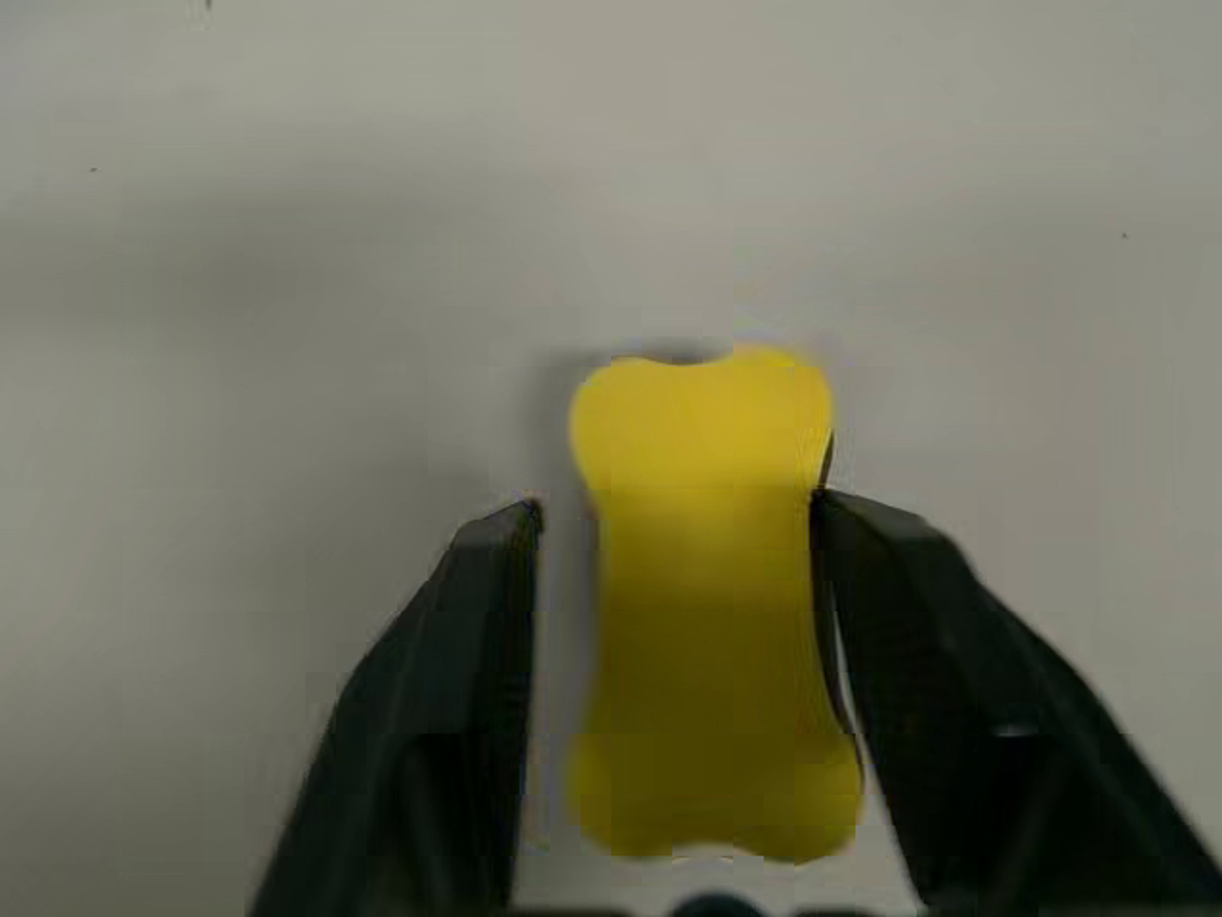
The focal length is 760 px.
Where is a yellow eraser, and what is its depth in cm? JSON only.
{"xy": [707, 593], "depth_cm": 9.6}
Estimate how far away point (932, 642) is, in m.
0.070
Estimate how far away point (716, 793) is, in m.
0.089
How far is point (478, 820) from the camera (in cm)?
6.6
